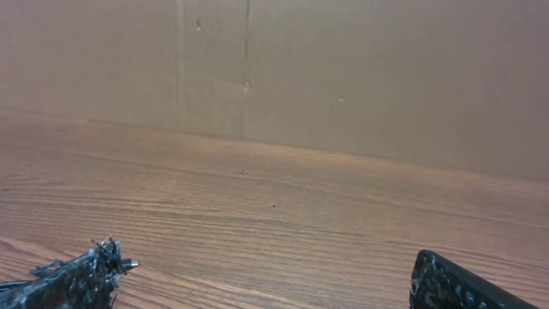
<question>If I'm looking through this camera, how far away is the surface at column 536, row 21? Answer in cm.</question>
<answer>49.7 centimetres or so.</answer>
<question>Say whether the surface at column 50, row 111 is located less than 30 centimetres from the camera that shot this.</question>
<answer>no</answer>
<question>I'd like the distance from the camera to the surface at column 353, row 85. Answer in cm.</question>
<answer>Roughly 57.9 centimetres from the viewpoint.</answer>
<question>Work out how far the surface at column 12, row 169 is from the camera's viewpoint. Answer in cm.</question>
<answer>Its depth is about 47.7 centimetres.</answer>
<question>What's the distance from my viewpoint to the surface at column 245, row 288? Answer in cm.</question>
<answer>Looks like 30.6 centimetres.</answer>
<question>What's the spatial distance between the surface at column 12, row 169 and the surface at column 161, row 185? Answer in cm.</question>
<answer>25.2 centimetres</answer>
